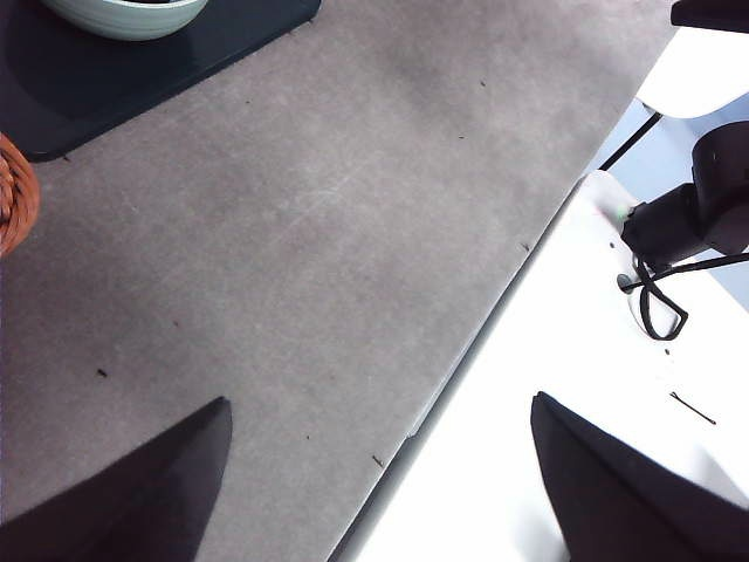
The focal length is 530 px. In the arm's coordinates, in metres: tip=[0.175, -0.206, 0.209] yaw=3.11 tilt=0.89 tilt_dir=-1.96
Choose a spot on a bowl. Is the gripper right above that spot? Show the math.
Bowl: at (123, 18)
Spot straight below the gripper: (241, 486)
Error right in the image ≈ -0.101 m
Error up in the image ≈ 0.234 m
Image right, in the arm's axes = (cos(yaw), sin(yaw)) = (cos(3.11), sin(3.11)) = (-1.000, 0.032)
Image up, in the arm's axes = (-sin(yaw), cos(yaw)) = (-0.032, -1.000)
Move = error right · image right + error up · image up = -0.101 · (-1.000, 0.032) + 0.234 · (-0.032, -1.000) = (0.094, -0.237) m
New position = tip + move = (0.175, -0.206) + (0.094, -0.237) = (0.269, -0.443) m
Length of the move = √(0.094² + (-0.237)²) = 0.255 m
Lined up (within 0.02 m)? 0.255 ≥ 0.02, so no
